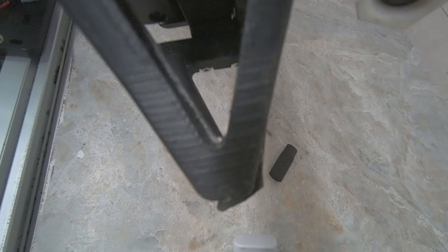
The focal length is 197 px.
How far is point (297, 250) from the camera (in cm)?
23.5
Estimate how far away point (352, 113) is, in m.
0.35
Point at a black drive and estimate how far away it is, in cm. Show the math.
Position in the image: (283, 163)
Edges: (273, 179), (293, 146)
Size in pixels = sqrt((293 - 273)**2 + (179 - 146)**2) = 39 px
Physical size ~ 5.6 cm
Distance from the camera = focal length * physical size / size in pixels = 197 * 5.6 / 39 = 28.3 cm
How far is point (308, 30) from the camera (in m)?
0.42
